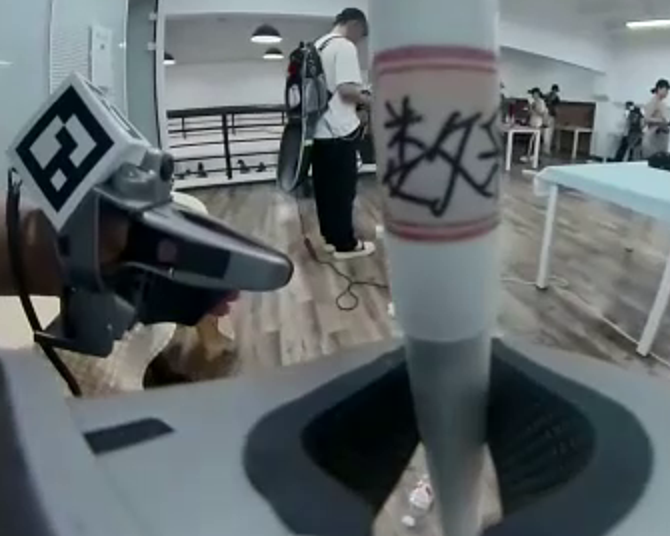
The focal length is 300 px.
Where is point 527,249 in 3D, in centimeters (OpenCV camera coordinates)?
(140.4, -8.7, 196.1)

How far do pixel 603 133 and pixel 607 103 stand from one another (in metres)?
0.656

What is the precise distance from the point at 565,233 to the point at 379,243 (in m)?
1.615

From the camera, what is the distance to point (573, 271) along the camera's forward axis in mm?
1604

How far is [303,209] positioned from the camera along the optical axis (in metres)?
3.111

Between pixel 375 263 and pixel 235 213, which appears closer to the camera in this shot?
pixel 375 263

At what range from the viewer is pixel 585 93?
12.959 ft

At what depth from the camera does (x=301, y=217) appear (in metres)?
2.919

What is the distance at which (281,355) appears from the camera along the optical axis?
1479 mm

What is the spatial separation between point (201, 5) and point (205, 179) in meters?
2.086

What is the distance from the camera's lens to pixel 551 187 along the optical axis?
124.2cm

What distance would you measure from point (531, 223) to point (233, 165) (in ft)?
12.522

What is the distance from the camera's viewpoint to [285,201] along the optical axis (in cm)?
338.2

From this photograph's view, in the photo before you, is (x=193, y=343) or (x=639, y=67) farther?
(x=639, y=67)

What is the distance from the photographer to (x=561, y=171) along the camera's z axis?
1.145 m

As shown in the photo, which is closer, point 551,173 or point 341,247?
point 551,173

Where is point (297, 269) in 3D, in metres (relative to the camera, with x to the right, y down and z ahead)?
(-0.249, 0.008, 2.136)
